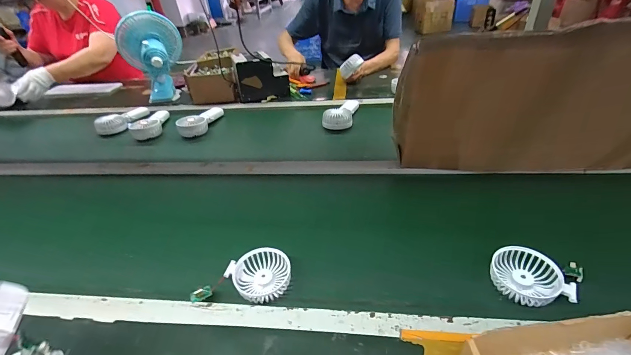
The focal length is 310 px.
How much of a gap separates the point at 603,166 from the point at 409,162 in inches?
15.00

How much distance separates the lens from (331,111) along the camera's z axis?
35.72 inches

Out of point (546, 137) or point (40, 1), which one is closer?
point (546, 137)

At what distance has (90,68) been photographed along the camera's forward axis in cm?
137.6

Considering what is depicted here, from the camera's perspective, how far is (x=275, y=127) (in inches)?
39.95

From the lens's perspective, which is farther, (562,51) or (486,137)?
(486,137)

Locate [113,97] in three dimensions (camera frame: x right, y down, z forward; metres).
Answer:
(-0.914, -0.364, 1.423)

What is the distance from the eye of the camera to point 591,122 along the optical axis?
56.2cm

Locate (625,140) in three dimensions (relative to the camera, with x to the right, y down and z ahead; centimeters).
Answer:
(56.6, -6.8, 57.3)

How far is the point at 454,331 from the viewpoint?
40.7cm

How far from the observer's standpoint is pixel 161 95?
1237mm

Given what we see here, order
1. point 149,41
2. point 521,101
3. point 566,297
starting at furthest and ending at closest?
point 149,41 > point 521,101 > point 566,297

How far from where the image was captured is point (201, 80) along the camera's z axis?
1095 mm

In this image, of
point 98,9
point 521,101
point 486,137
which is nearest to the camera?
point 521,101

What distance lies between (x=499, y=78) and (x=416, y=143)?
0.19 meters

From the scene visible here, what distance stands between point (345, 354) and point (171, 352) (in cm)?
22.8

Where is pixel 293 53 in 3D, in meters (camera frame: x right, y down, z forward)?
(-0.089, -0.512, 1.294)

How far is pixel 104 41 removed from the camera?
1362 millimetres

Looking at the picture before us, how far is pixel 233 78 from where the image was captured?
3.901 feet

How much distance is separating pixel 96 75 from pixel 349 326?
5.552 feet

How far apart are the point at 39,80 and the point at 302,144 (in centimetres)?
114.7

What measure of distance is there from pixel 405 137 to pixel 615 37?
1.114ft

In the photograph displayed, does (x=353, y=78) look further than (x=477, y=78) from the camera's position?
Yes
